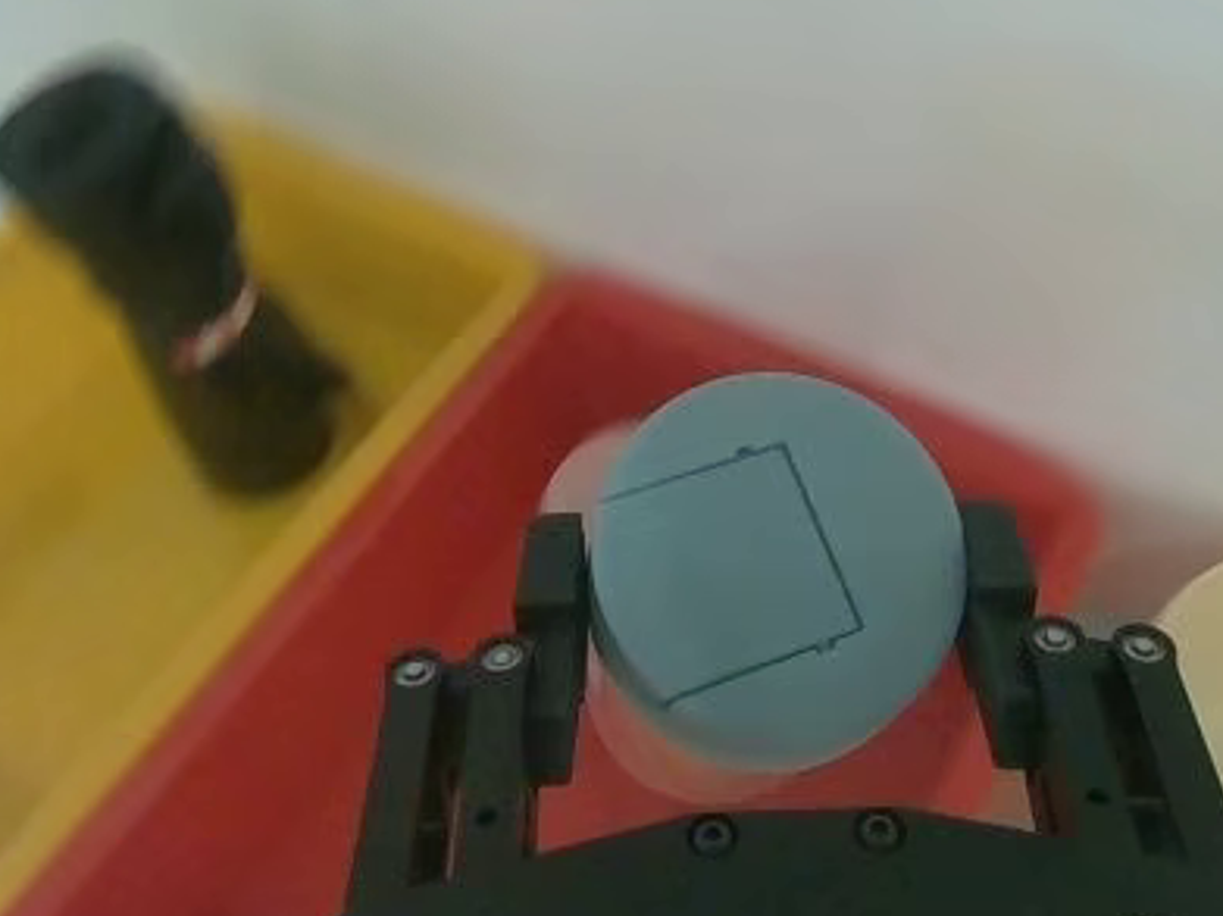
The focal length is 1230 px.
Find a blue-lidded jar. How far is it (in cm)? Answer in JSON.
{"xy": [752, 589], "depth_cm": 16.1}
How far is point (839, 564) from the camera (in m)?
0.163
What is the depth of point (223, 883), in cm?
32.4
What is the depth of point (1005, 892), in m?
0.107
